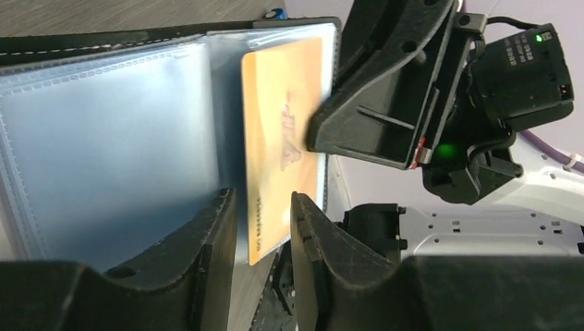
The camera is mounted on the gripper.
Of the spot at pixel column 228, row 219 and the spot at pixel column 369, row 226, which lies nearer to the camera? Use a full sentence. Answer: Checking the spot at pixel column 228, row 219 against the spot at pixel column 369, row 226, the one with less depth is the spot at pixel column 228, row 219.
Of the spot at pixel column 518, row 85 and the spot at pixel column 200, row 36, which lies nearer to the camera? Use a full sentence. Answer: Checking the spot at pixel column 518, row 85 against the spot at pixel column 200, row 36, the one with less depth is the spot at pixel column 200, row 36.
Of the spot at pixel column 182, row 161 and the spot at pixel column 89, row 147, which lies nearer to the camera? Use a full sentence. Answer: Checking the spot at pixel column 182, row 161 against the spot at pixel column 89, row 147, the one with less depth is the spot at pixel column 89, row 147.
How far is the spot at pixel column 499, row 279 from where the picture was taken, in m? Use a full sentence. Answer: Measured from the camera, the spot at pixel column 499, row 279 is 0.034 m away.
